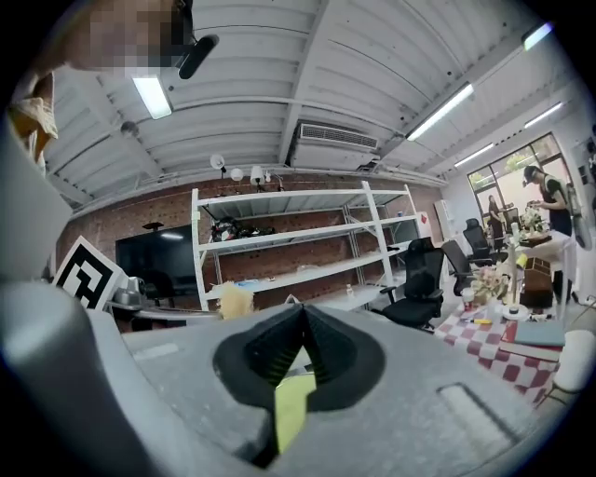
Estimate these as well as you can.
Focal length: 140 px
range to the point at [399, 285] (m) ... 1.493
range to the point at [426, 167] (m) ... 2.884
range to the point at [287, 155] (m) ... 2.111
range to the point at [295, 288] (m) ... 1.876
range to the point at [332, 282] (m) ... 2.028
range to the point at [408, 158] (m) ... 2.703
